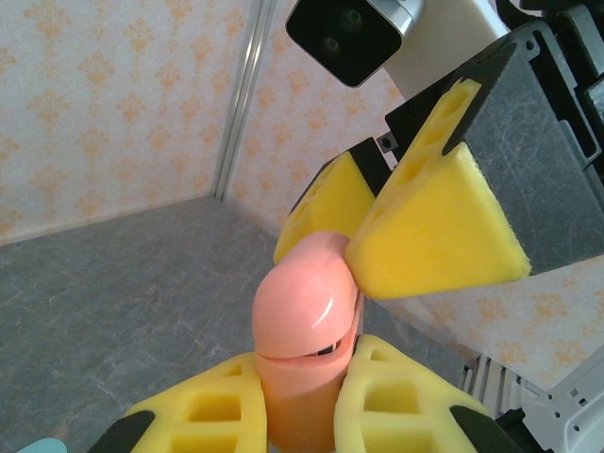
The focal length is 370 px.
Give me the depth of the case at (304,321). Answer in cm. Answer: about 7.2 cm
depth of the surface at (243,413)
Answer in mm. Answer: about 64 mm
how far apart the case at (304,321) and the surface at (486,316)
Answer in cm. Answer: about 76.9 cm
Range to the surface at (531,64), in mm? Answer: about 109 mm
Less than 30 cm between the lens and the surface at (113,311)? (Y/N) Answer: N
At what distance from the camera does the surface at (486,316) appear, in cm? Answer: about 72.6 cm
